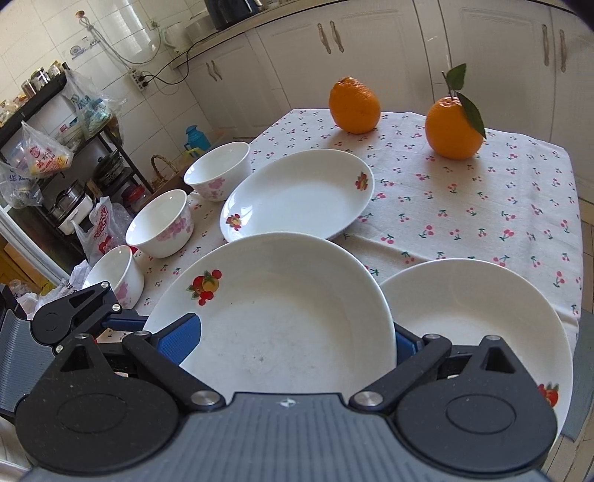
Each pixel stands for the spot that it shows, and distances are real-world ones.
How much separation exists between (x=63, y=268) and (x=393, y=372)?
5.096 ft

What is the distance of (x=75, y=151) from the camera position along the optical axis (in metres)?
1.00

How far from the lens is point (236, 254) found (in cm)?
17.5

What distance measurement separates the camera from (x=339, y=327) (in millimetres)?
138

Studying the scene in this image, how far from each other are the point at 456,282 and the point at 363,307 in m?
0.11

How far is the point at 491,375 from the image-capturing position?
55 millimetres

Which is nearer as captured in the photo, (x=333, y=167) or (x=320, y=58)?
(x=333, y=167)

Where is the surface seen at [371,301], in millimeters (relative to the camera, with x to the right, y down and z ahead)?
(39, 22, 124)

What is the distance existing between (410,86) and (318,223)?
87.8 cm

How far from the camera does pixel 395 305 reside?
0.19 metres

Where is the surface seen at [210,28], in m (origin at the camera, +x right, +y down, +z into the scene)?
(-0.459, -1.343, 1.186)

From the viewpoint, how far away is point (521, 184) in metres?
0.23

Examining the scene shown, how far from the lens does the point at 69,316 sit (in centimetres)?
16.8

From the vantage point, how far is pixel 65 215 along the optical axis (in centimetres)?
105.3

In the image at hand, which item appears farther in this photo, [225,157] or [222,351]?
[225,157]

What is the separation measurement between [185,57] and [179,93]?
30.3 cm

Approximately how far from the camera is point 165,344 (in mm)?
99

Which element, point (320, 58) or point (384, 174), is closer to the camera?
point (384, 174)

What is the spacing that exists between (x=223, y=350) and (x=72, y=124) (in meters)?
1.72

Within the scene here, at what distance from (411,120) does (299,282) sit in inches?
14.84

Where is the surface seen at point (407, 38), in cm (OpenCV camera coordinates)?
(40.5, -73.2, 65.5)

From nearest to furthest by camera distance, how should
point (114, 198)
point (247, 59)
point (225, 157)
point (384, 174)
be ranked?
point (384, 174) < point (225, 157) < point (247, 59) < point (114, 198)

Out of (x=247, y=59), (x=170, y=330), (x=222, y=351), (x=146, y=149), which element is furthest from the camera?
(x=146, y=149)
